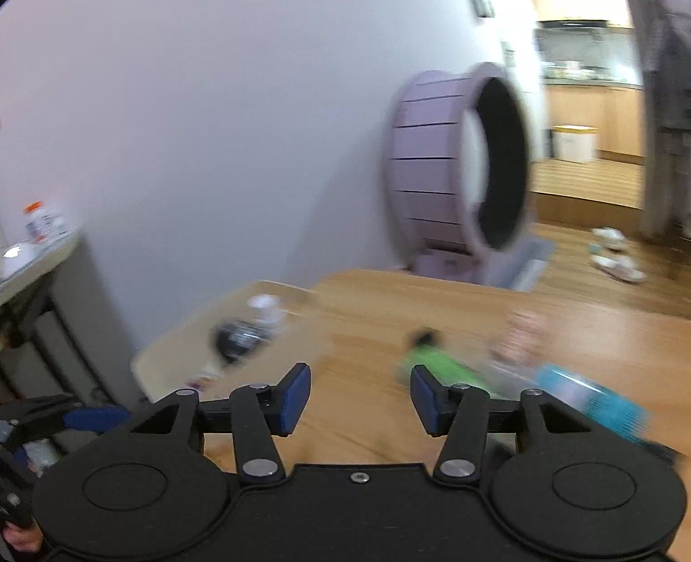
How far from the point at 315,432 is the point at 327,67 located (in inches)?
43.60

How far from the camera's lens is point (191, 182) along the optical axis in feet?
2.622

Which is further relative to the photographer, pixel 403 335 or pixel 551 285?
pixel 551 285

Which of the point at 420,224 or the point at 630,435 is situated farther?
the point at 420,224

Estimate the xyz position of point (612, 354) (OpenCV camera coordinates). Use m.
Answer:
(0.261, 0.070, 0.246)

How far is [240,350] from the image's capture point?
0.318m

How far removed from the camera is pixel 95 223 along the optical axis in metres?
0.646

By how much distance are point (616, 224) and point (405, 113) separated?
1370 mm

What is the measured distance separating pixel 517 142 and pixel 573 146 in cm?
150.3

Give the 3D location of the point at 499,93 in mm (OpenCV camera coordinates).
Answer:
(648, -810, 1165)

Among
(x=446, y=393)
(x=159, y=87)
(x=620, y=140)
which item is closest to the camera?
(x=446, y=393)

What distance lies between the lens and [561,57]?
7.615 ft

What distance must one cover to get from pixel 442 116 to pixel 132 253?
3.207 feet

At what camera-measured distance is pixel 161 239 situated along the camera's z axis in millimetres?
782

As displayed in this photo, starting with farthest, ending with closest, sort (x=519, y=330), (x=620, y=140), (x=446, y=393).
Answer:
(x=620, y=140)
(x=519, y=330)
(x=446, y=393)

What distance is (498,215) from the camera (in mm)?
1497

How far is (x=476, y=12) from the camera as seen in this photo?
1.471 metres

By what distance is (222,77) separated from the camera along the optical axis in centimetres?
76.8

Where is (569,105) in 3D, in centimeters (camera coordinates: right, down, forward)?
(209.4, -169.6, 233.3)

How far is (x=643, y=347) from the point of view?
235 mm

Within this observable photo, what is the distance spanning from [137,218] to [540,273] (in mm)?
1501

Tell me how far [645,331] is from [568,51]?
3.676 m

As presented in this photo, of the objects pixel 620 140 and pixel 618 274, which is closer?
pixel 618 274
